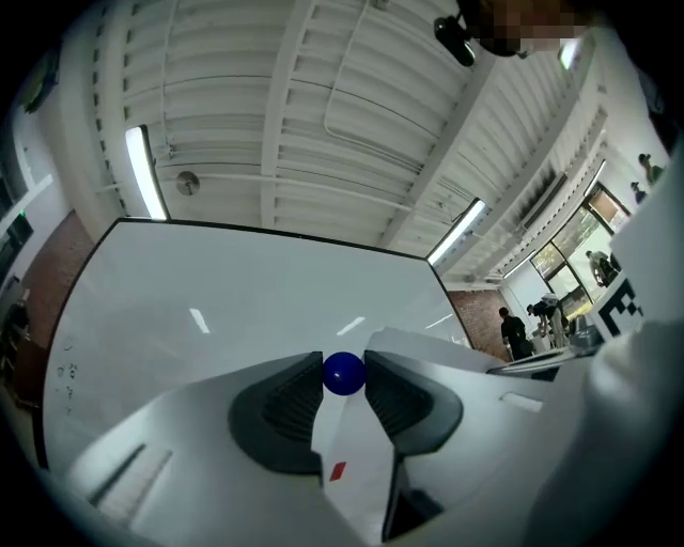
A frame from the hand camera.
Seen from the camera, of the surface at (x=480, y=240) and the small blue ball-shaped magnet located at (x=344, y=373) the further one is the surface at (x=480, y=240).
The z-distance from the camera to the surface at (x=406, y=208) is 156 cm.
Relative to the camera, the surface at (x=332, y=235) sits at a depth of 203 cm.
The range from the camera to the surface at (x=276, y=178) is 114 cm.
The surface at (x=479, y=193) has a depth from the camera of 171 cm.
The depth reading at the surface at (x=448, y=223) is 206 cm.
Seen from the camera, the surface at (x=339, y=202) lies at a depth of 166 cm.
